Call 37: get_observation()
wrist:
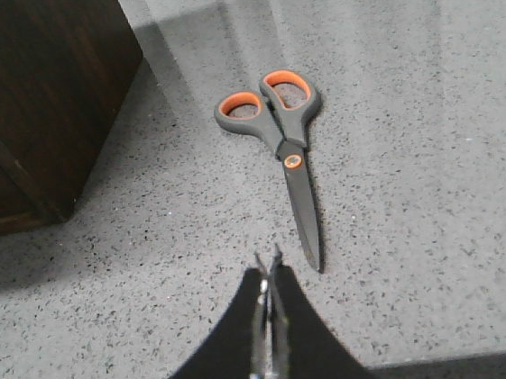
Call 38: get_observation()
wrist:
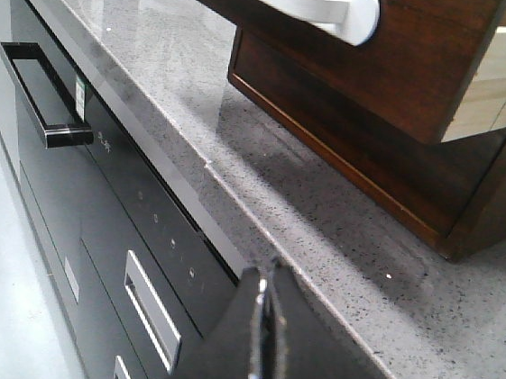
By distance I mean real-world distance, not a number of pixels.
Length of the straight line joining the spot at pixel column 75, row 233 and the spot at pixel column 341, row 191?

Approximately 0.670 m.

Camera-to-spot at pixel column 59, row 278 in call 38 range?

About 1.146 m from the camera.

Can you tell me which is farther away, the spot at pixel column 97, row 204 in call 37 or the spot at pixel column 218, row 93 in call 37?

The spot at pixel column 218, row 93 in call 37 sits farther back.

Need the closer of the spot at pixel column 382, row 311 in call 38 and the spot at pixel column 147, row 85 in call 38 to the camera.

That's the spot at pixel column 382, row 311 in call 38.

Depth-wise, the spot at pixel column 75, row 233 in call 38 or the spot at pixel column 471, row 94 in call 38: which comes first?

Looks like the spot at pixel column 471, row 94 in call 38.

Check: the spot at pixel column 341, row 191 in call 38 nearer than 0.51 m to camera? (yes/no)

yes

